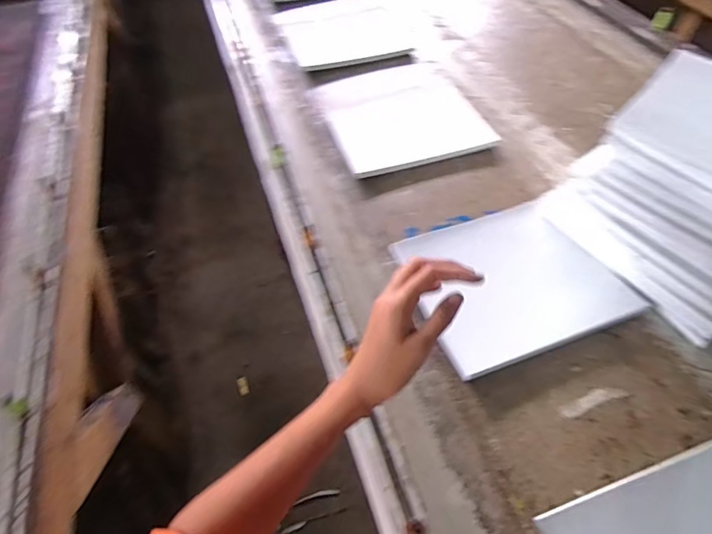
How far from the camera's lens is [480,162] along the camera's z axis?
0.78 m

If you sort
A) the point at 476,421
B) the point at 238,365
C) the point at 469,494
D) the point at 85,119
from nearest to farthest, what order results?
the point at 469,494, the point at 476,421, the point at 85,119, the point at 238,365

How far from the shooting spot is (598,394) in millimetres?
533

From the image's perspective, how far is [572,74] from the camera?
89.8 cm

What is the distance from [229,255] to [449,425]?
1.40 metres

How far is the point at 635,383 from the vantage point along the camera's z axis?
536 millimetres

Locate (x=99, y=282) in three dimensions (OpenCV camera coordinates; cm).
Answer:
(-47.9, 2.9, 82.4)

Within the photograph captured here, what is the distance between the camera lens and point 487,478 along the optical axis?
1.573 feet

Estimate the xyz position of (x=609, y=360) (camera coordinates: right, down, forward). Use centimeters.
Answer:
(32.3, 11.9, 56.2)

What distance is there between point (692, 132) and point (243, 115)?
2.389ft

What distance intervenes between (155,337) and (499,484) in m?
1.50

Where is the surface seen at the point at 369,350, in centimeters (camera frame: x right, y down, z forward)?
(1.0, 6.6, 34.8)

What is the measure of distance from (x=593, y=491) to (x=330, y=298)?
1.194 ft

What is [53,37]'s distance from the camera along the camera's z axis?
1.28m

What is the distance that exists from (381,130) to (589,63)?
0.46 m

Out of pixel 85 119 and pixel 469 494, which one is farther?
pixel 85 119

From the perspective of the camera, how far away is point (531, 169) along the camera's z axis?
76.5 cm

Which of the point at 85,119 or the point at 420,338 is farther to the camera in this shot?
the point at 85,119

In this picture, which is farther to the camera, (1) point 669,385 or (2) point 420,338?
(1) point 669,385

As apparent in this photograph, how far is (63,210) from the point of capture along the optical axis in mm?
786

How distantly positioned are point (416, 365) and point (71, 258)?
0.69 meters

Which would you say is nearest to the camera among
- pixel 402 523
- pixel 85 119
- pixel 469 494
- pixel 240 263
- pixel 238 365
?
pixel 402 523

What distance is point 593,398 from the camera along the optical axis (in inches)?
20.90
